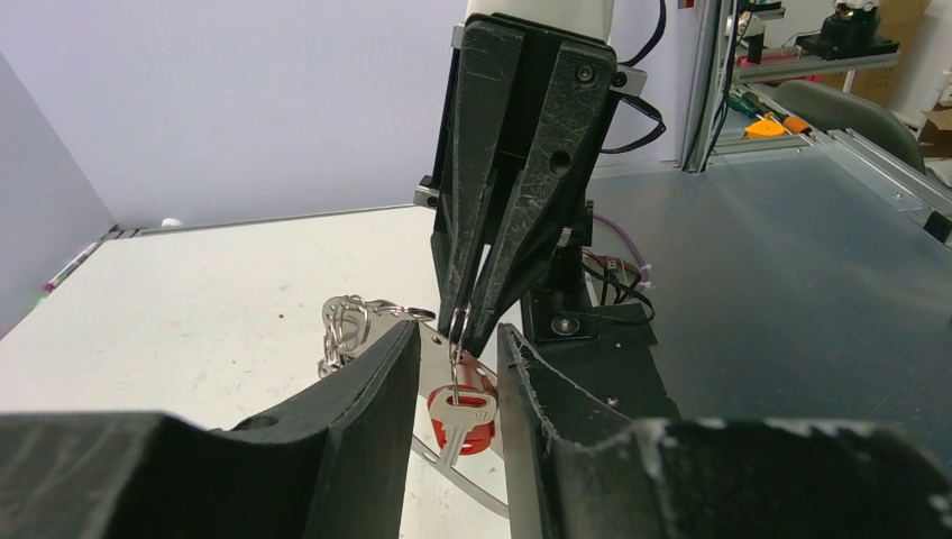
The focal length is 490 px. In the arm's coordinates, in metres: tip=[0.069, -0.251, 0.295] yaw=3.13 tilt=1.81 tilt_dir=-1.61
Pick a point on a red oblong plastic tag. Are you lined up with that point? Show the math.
Red oblong plastic tag: at (479, 436)
Going straight down, the gripper lands at: (469, 404)
Error right in the image: about 0.002 m
Error up in the image: about -0.003 m
Image right, in the arm's axes = (cos(yaw), sin(yaw)) = (cos(3.13), sin(3.13)) = (-1.000, 0.012)
Image up, in the arm's axes = (-sin(yaw), cos(yaw)) = (-0.012, -1.000)
Move = error right * image right + error up * image up = 0.002 * (-1.000, 0.012) + (-0.003) * (-0.012, -1.000) = (-0.002, 0.003) m
Goal = tip + move = (0.069, -0.251) + (-0.002, 0.003) = (0.067, -0.248) m
Distance to move = sqrt((-0.002)^2 + 0.003^2) = 0.004 m
Lined up (within 0.02 m)? 0.004 < 0.02, so yes
